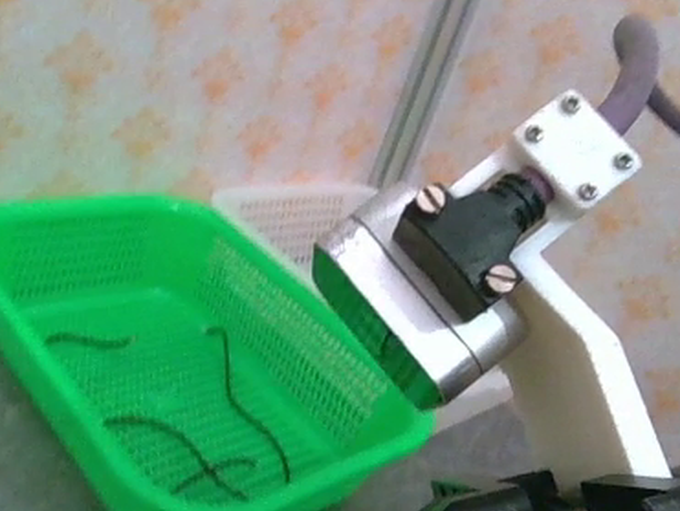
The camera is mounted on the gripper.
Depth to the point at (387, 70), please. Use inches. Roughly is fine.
33
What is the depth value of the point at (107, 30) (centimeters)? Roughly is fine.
60
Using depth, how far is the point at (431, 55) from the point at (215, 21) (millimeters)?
286
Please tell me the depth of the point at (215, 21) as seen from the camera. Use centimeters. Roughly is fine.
67
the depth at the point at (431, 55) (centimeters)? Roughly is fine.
85
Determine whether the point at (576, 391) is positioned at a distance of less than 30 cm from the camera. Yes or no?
Yes.
